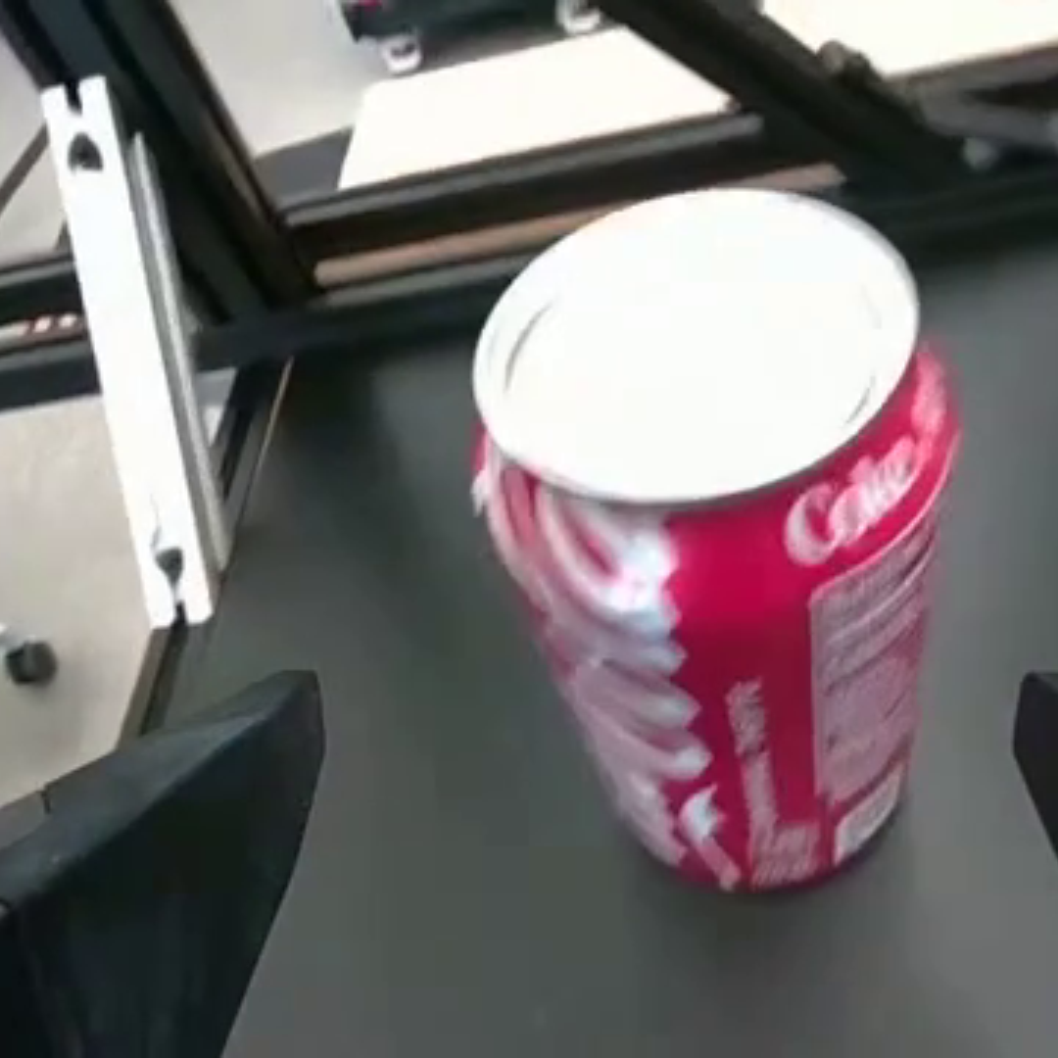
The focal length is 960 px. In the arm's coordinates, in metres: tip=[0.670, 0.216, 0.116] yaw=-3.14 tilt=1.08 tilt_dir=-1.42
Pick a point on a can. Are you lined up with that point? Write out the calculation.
Can: at (715, 530)
Where the gripper would land if it went straight down: (779, 966)
Error right in the image ≈ 0.009 m, after correcting for the viewing angle (in raw pixels, the point is left of the landing spot)
Error up in the image ≈ 0.013 m
Image right, in the arm's axes = (cos(yaw), sin(yaw)) = (cos(-3.14), sin(-3.14)) = (-1.000, -0.002)
Image up, in the arm's axes = (-sin(yaw), cos(yaw)) = (0.002, -1.000)
Move = error right × image right + error up × image up = 0.009 × (-1.000, -0.002) + 0.013 × (0.002, -1.000) = (-0.009, -0.013) m
New position = tip + move = (0.670, 0.216) + (-0.009, -0.013) = (0.661, 0.203) m
Distance to move = √((-0.009)² + (-0.013)²) = 0.016 m
Lined up (within 0.02 m)? 0.016 < 0.02, so yes
